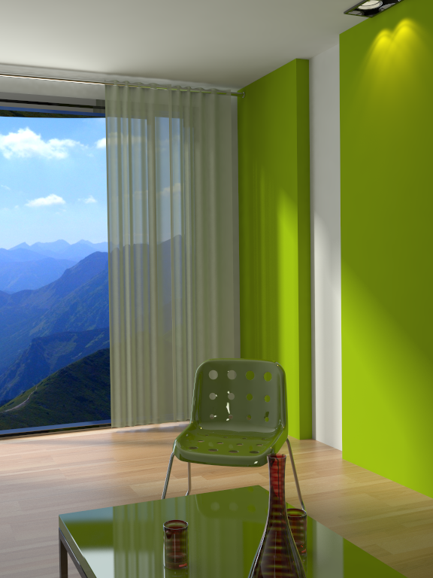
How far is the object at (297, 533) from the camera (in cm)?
204.8
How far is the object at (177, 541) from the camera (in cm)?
196.8
